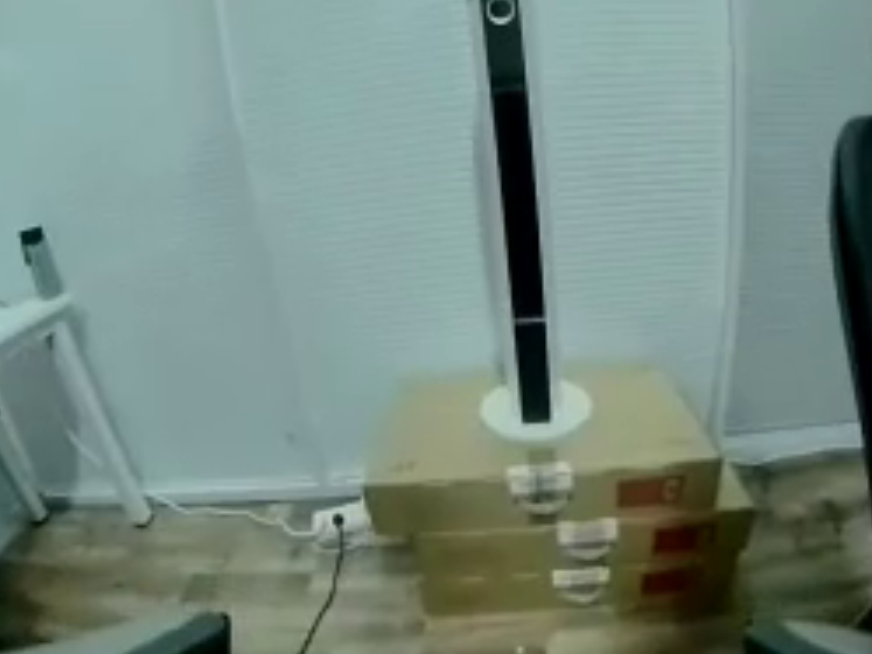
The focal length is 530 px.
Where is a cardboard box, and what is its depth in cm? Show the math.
Location: (446, 473)
Edges: (373, 462), (704, 434)
Apparent size = sqrt((704 - 373)^2 + (462 - 434)^2) = 332 px
Physical size ≈ 66.9 cm
Depth = focal length * physical size / apparent size = 530 * 66.9 / 332 = 106.8 cm
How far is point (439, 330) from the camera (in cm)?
133.1
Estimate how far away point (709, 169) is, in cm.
114.0
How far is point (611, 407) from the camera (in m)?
1.141
